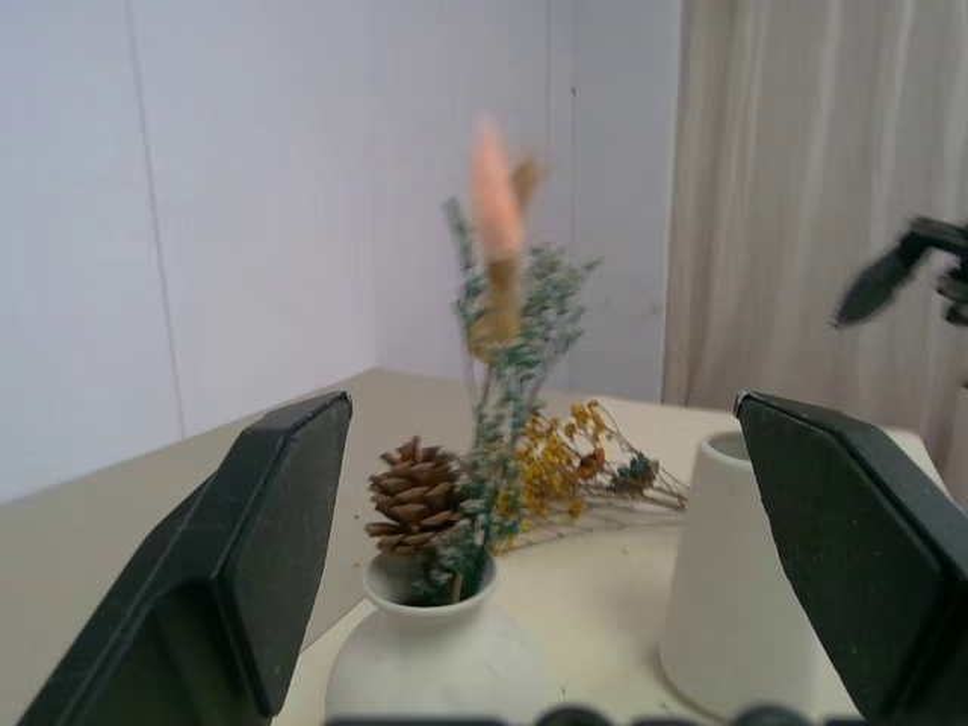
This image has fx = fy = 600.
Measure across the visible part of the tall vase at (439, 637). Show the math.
Actual size ~ 8.5 cm
Edges: (349, 636), (530, 639)
Size in pixels = sqrt((530 - 349)**2 + (639 - 636)**2) = 181 px
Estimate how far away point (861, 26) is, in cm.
113.8
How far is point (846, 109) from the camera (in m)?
1.181
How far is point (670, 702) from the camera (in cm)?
31.2
